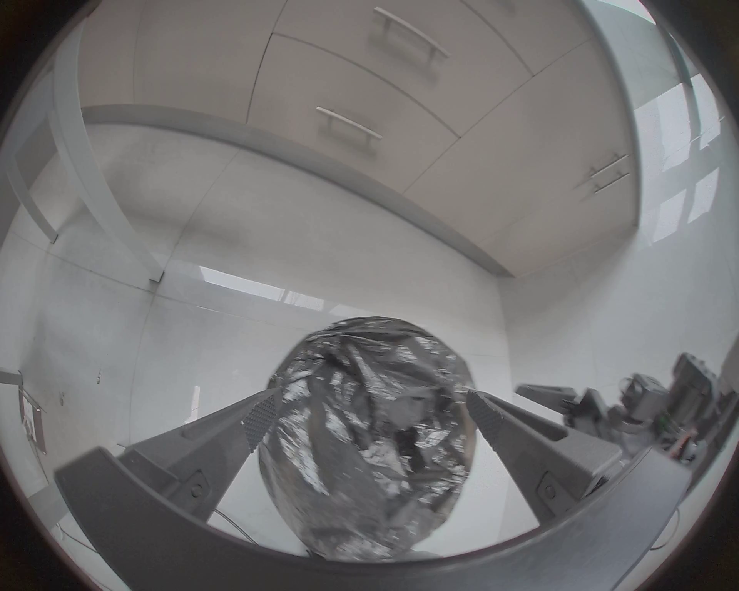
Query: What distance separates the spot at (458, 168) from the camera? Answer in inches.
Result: 17.0 inches.
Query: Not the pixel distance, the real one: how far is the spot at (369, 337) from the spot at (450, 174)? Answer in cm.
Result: 50.9 centimeters.
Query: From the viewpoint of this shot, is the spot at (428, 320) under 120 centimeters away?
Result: Yep.
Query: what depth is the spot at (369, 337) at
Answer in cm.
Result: 15.6 centimeters.
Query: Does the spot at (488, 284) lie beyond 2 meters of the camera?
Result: Nope.
